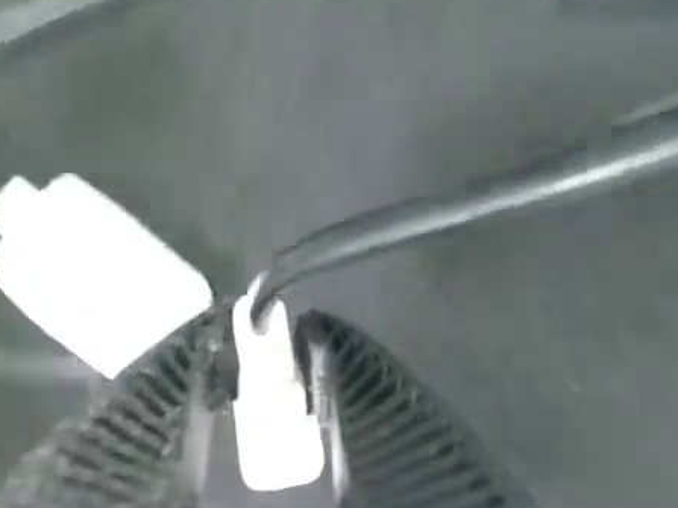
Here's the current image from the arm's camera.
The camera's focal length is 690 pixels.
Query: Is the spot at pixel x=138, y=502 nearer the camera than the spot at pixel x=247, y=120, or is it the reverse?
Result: the spot at pixel x=138, y=502
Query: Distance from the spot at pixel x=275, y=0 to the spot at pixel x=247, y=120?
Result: about 1.2 in
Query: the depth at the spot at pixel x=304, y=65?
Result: about 6.5 in
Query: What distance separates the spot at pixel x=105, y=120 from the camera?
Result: about 6.7 in
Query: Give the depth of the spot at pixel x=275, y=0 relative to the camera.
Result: about 6.2 in
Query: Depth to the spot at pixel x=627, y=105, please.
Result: about 6.6 in
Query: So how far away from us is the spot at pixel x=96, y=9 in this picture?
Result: about 6.3 in
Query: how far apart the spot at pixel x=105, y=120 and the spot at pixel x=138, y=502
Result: about 4.4 in
